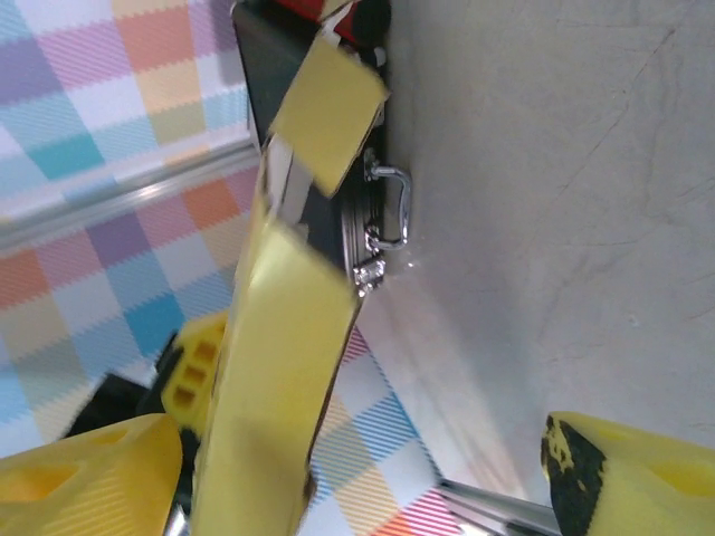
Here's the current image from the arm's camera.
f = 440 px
More than 60 inches between the camera and the point at x=216, y=208? (yes/no) No
More than 33 inches between the camera and the metal handle at x=393, y=208? (yes/no) No
More than 16 inches between the camera and the point at x=601, y=192? (yes/no) No
More than 7.9 inches between the camera and the point at x=491, y=76? (yes/no) Yes
More than 20 inches between the camera and the point at x=118, y=235? (yes/no) Yes
More than 20 inches between the camera and the point at x=66, y=359? (yes/no) Yes
Can you tell how far the point at x=148, y=491 is from the camera, in inches? The camera is 3.2 inches from the point at x=148, y=491.
